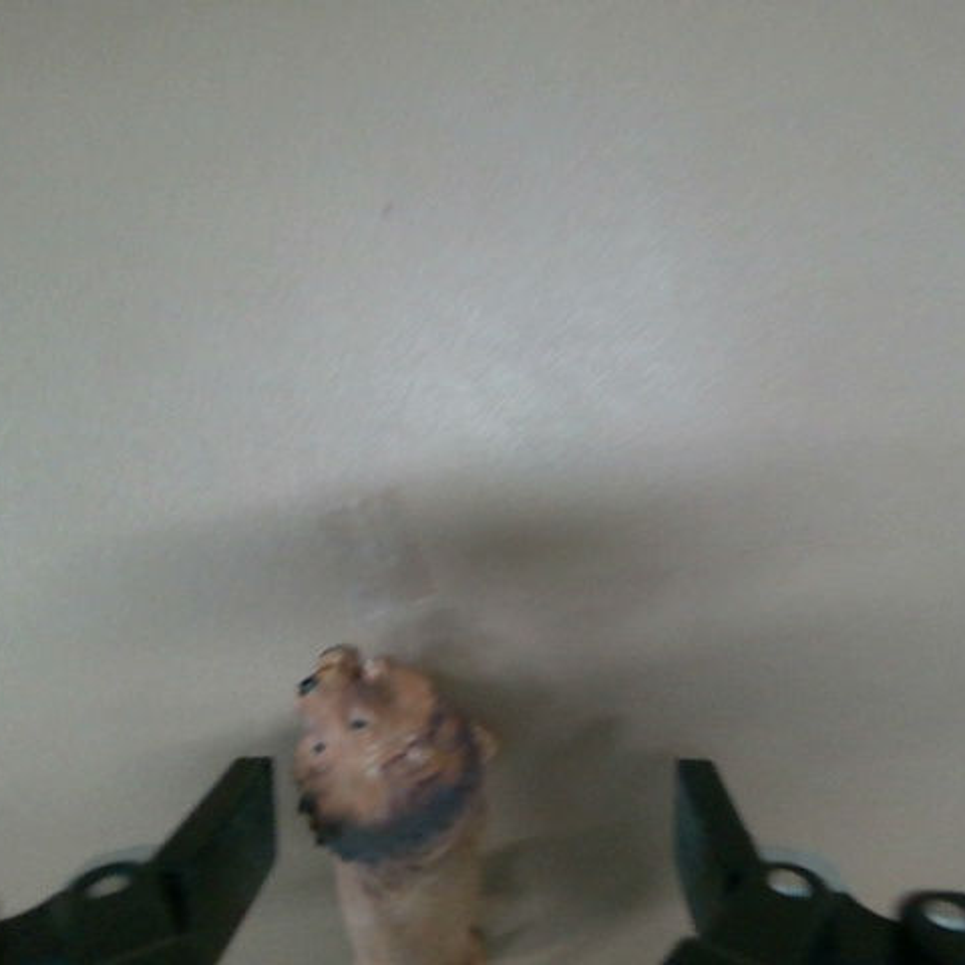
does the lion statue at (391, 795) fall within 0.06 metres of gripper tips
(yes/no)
Yes.
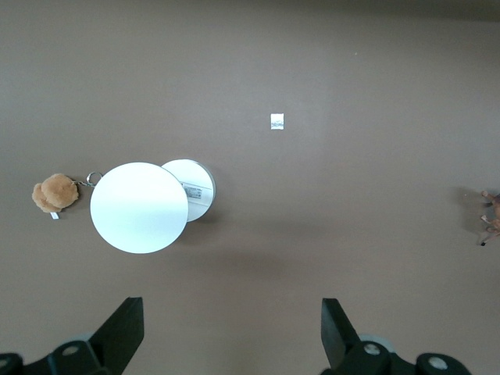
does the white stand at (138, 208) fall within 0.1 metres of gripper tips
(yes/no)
No.
